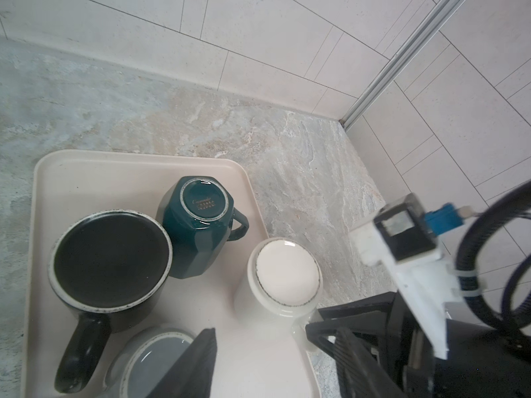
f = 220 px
(1) If a box is put right beside the black mug located at (110,261) on its right-hand side in the picture, is it horizontally closer to the dark teal mug located at (196,214) than the black mug located at (110,261) is?
Solution: Yes
(2) If the arm must grab whichever item is horizontally nearer the right edge of the image, which does it take, the black mug located at (110,261) or the dark teal mug located at (196,214)?
Solution: The dark teal mug
